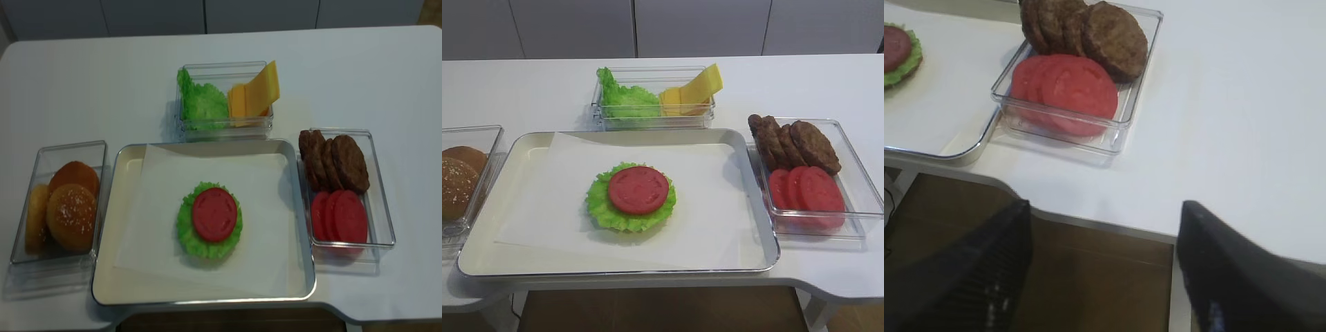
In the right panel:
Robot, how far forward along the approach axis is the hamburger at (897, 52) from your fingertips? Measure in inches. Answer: 10.7 in
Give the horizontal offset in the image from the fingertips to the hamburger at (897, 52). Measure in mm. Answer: left 219 mm
